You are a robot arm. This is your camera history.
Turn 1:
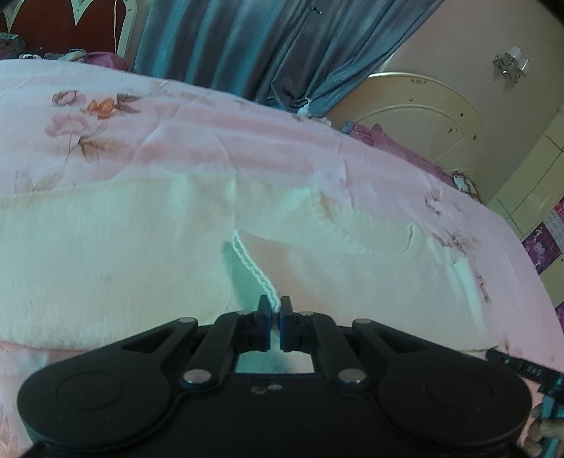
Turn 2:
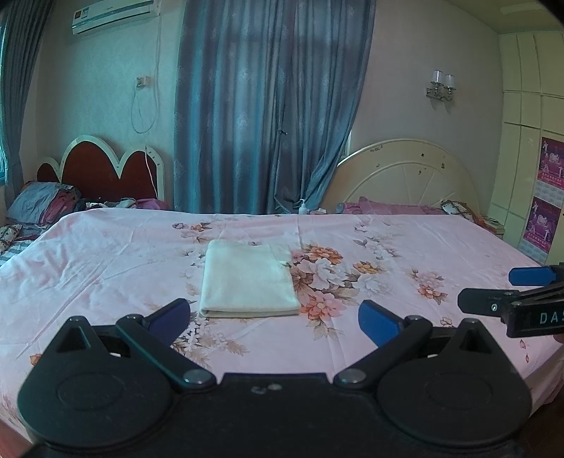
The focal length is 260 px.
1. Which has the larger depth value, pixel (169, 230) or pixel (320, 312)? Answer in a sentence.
Pixel (169, 230) lies farther out.
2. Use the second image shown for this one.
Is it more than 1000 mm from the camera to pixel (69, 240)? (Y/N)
N
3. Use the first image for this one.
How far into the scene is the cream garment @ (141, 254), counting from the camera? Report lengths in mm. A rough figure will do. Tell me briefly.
Estimated at 158 mm.
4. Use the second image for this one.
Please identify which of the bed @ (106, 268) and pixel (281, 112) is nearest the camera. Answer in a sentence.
The bed @ (106, 268) is nearer.
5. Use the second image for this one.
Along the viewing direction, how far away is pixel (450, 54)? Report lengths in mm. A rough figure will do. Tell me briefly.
1581 mm, roughly.
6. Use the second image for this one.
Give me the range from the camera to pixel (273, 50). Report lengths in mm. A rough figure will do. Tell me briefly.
Maybe 1545 mm.
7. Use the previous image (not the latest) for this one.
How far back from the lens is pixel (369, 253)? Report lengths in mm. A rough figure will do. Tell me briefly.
Roughly 251 mm from the viewpoint.
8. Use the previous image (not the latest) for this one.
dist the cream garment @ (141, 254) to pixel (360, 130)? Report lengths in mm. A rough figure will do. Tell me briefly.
Straight line: 1608 mm.
